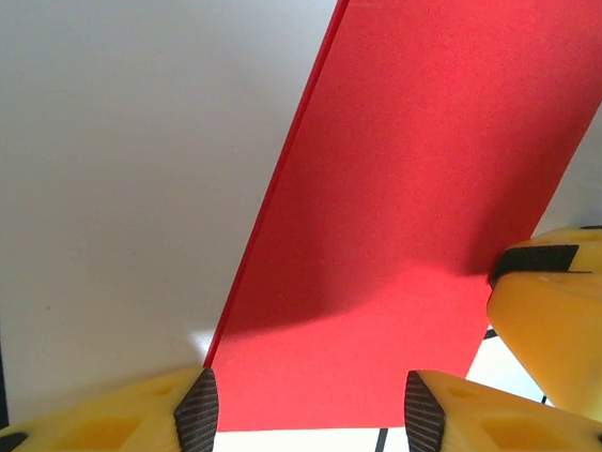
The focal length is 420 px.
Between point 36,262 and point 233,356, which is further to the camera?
point 233,356

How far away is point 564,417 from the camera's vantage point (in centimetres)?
6.8

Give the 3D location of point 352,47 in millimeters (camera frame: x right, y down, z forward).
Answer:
(11, -37, 88)

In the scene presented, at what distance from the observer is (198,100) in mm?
76

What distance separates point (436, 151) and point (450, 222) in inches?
0.88

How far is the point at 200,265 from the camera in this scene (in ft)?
0.285

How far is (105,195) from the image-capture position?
7.4 cm

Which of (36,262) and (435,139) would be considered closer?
(36,262)

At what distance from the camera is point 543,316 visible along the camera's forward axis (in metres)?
0.102

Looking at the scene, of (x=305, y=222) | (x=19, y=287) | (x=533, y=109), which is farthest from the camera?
(x=533, y=109)

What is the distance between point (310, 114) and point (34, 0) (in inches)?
1.95

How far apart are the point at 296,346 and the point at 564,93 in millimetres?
109

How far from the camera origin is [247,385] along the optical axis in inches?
4.06

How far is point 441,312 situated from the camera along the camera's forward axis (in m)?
0.130

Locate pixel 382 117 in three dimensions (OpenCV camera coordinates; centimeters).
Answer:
(1.9, -2.5, 9.7)

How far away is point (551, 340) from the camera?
3.94 inches

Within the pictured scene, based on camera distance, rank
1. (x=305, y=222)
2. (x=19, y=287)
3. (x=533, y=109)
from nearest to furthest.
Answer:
1. (x=19, y=287)
2. (x=305, y=222)
3. (x=533, y=109)

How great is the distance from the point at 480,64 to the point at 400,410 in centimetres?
10.7

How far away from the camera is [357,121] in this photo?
0.094 m

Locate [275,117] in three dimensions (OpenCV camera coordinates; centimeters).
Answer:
(-0.5, -2.2, 8.5)

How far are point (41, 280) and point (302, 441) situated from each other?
83 millimetres
